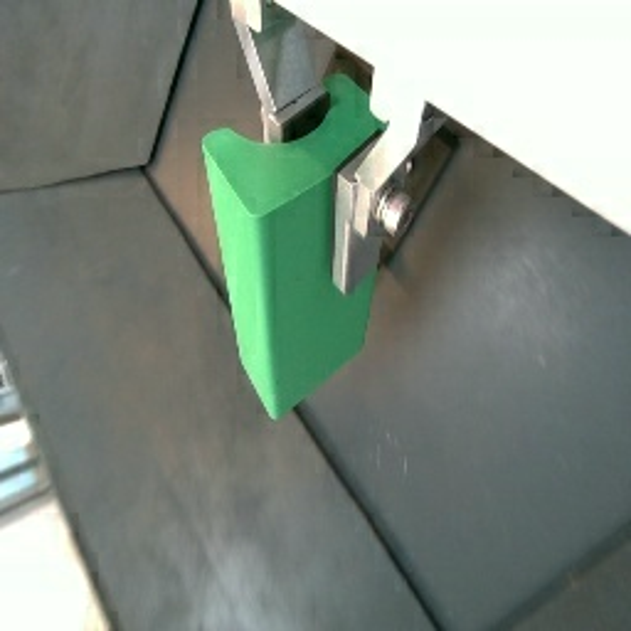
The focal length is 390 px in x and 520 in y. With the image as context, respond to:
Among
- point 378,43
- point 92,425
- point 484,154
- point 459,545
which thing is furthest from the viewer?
point 92,425

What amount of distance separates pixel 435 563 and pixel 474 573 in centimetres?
3.1

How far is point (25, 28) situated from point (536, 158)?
51.4 centimetres

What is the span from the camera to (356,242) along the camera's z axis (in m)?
0.131

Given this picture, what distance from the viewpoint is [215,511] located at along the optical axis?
1.123 feet

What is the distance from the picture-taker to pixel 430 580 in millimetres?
320

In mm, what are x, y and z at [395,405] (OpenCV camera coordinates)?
(73, 57, 323)

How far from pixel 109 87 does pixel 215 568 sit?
1.291 ft

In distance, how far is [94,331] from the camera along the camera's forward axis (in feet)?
1.324

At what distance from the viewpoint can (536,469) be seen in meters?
0.268

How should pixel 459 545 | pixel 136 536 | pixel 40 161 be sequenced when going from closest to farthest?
pixel 459 545, pixel 136 536, pixel 40 161

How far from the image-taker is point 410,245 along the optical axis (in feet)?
0.996

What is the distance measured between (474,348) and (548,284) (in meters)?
0.058

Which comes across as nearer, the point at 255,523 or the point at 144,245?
the point at 255,523

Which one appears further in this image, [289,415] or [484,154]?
[289,415]

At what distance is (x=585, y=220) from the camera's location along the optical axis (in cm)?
24.1

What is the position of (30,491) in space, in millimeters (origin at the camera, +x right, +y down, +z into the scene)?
(-294, 140, 404)

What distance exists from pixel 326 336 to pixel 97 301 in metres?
0.339

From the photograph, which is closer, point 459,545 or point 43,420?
point 459,545

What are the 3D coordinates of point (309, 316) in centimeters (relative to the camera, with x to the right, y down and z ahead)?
(0.0, 0.0, 15.7)

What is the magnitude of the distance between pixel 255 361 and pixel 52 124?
0.422 metres

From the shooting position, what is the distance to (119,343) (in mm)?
398

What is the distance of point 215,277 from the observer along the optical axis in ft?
1.398
